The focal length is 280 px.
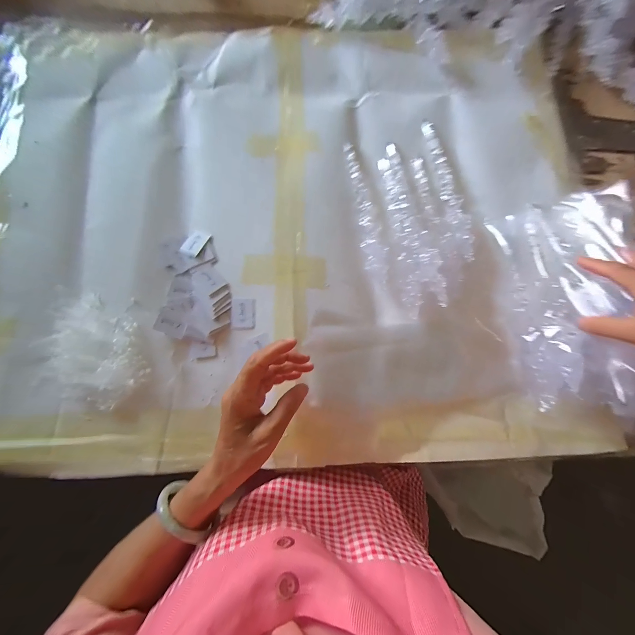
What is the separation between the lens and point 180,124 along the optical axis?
46.4cm

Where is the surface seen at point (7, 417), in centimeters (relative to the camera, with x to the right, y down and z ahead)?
(-41.8, 13.5, 37.7)

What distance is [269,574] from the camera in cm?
21.2

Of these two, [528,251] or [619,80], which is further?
[619,80]

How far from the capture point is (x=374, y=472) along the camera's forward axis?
43.6 centimetres

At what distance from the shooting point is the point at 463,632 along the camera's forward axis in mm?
193

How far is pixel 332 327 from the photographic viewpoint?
0.38 m

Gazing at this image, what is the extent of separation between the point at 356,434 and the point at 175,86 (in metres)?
0.64

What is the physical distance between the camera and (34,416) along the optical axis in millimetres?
368

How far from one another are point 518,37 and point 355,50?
0.882ft

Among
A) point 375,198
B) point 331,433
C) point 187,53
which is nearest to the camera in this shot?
point 331,433

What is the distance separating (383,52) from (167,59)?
1.265 feet

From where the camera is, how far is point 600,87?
485mm

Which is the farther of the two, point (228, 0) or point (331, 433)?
point (228, 0)

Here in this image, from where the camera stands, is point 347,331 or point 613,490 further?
point 613,490

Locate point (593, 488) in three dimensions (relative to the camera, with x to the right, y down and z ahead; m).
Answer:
(0.520, 0.322, 0.526)

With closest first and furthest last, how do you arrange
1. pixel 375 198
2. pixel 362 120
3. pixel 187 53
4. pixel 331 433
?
pixel 331 433, pixel 375 198, pixel 362 120, pixel 187 53

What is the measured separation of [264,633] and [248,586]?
3.2 centimetres

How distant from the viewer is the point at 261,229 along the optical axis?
445 millimetres

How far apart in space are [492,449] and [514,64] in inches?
24.34

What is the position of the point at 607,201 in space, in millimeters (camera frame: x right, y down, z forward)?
(404, -161, 389)

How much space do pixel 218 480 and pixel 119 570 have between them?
15.4 cm

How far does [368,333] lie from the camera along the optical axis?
1.247 feet
